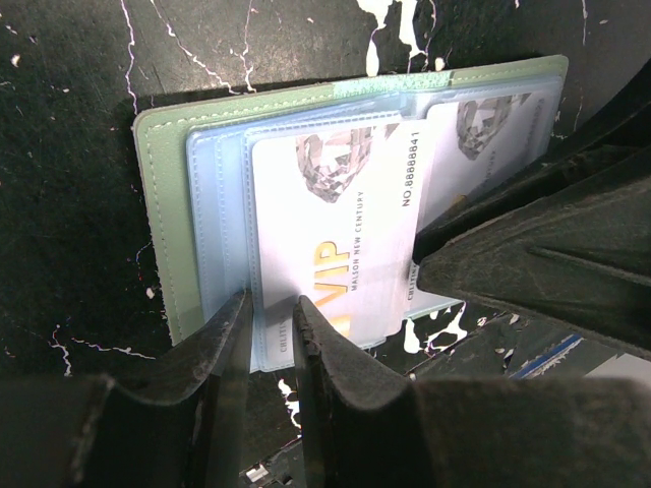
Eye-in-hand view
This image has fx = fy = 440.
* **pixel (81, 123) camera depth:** 10.3 centimetres
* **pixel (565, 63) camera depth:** 17.5 centimetres
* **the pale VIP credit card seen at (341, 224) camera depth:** 14.3 centimetres
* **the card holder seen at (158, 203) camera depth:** 11.8 centimetres
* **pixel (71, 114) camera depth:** 10.1 centimetres
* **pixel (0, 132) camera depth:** 9.4 centimetres
